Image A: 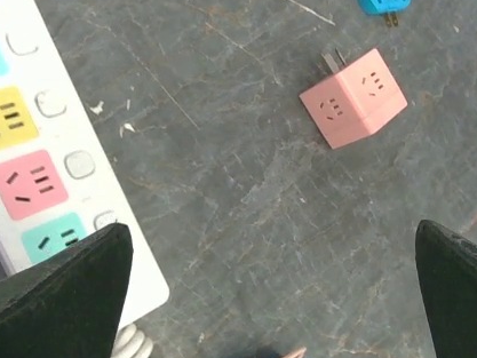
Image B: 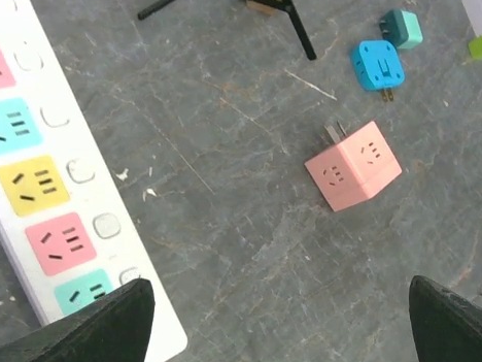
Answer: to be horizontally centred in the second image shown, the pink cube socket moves left.
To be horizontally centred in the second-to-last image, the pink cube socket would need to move left.
